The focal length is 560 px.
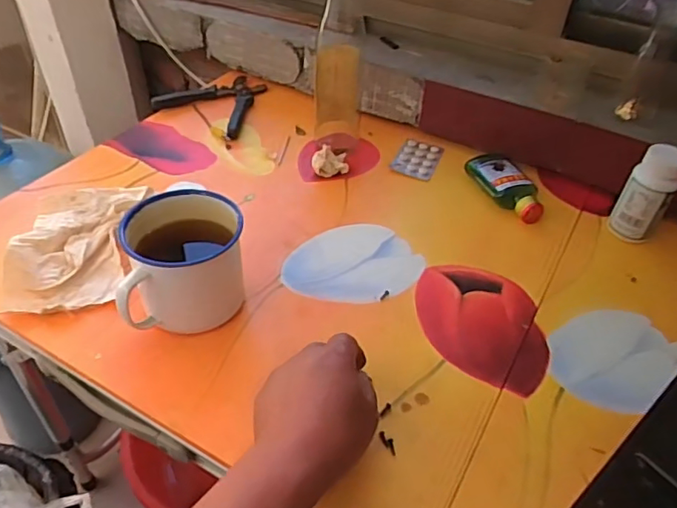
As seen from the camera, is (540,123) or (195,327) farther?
(540,123)

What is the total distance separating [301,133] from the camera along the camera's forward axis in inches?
31.93

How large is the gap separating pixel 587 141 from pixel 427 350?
37.1cm

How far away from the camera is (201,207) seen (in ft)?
1.713

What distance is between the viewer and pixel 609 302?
63.9 centimetres

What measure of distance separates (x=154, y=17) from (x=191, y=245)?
60.2 cm

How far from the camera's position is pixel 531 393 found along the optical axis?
0.489m

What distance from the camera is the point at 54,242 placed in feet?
1.920

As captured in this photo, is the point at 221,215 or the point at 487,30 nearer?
the point at 221,215

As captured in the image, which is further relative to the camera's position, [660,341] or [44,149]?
[44,149]

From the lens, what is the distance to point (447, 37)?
31.63 inches

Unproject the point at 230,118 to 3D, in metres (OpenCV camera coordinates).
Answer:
(-0.155, -0.194, 0.811)

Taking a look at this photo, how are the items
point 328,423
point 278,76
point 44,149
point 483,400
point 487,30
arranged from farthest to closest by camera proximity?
1. point 44,149
2. point 278,76
3. point 487,30
4. point 483,400
5. point 328,423

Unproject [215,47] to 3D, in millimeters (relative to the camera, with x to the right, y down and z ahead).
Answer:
(-203, -342, 934)

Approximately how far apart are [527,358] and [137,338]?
35.7 cm

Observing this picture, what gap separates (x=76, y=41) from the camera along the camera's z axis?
98.6cm

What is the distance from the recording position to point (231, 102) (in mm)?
849

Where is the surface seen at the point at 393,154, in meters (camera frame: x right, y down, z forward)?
(0.076, -0.138, 0.779)

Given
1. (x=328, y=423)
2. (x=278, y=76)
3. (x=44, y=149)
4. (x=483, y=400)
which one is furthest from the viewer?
(x=44, y=149)

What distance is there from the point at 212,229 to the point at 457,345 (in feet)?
0.833

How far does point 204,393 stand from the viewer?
1.681 feet

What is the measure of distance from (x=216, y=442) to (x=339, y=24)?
49.2cm

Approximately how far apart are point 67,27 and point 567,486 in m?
1.003
